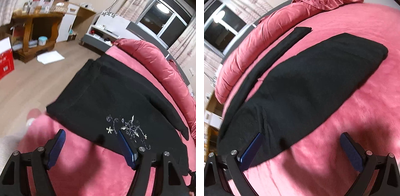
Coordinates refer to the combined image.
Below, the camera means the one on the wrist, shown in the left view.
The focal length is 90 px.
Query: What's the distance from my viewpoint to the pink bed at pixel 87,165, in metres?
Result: 0.11 m
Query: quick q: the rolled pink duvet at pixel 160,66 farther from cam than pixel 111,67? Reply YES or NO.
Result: YES
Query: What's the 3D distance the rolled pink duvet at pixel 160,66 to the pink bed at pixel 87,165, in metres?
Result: 0.74 m
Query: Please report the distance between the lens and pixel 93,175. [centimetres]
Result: 11 cm
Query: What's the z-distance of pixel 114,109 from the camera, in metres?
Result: 0.19 m
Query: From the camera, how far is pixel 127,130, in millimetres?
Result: 183 mm
